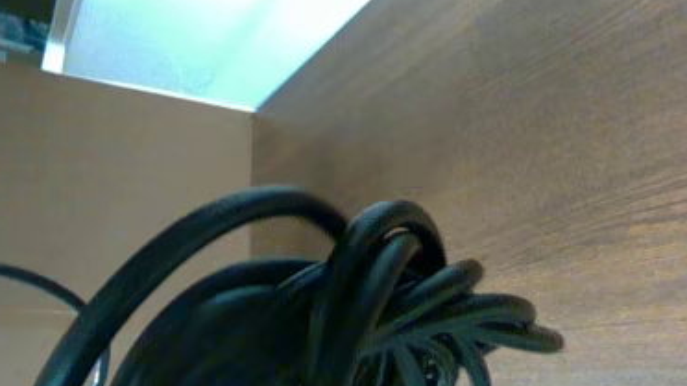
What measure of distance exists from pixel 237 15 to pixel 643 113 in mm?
610

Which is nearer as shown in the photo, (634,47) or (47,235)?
(634,47)

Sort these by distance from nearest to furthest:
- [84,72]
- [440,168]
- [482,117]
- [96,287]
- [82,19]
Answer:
1. [482,117]
2. [440,168]
3. [82,19]
4. [96,287]
5. [84,72]

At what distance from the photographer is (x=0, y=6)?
91.6cm

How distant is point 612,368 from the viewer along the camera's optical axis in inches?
18.19

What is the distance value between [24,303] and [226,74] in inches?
19.33

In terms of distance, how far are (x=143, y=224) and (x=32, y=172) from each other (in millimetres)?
191

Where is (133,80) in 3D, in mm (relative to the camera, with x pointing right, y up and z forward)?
(-374, 201, 1060)

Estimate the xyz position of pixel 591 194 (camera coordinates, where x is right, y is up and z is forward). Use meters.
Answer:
(0.205, -0.001, 0.500)

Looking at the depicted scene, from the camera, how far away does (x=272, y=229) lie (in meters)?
1.03

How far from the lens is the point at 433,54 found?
28.04 inches

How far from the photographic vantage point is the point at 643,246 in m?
0.45

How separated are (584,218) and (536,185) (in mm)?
62

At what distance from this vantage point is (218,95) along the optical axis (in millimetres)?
1122

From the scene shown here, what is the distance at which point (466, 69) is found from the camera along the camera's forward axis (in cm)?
65.9

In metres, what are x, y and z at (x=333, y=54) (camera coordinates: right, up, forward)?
(-0.016, 0.216, 0.935)

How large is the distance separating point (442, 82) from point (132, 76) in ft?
1.99

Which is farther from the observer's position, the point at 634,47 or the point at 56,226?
the point at 56,226

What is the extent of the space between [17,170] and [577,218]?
83.2 centimetres

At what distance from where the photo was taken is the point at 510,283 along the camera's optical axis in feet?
1.84

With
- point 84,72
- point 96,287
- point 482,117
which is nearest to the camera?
point 482,117

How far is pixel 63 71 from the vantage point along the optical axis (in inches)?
40.03

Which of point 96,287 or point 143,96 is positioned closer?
point 96,287
